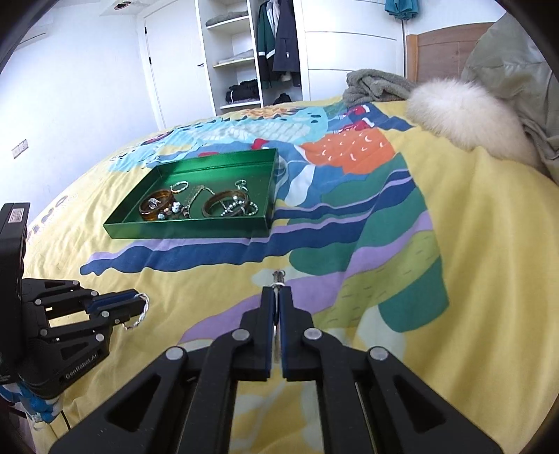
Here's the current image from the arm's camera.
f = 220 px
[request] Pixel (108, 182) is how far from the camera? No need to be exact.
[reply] Approximately 510 mm
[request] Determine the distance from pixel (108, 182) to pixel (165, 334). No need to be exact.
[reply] Approximately 593 mm
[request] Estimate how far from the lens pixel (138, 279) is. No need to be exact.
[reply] Approximately 242 mm
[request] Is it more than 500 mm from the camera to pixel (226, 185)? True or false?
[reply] False
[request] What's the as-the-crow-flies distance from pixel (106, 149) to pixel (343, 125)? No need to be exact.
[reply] Approximately 2227 mm
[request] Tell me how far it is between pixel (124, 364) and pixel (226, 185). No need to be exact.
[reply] Approximately 331 mm
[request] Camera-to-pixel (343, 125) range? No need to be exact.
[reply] Approximately 538 mm
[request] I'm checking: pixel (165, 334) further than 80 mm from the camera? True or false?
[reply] True
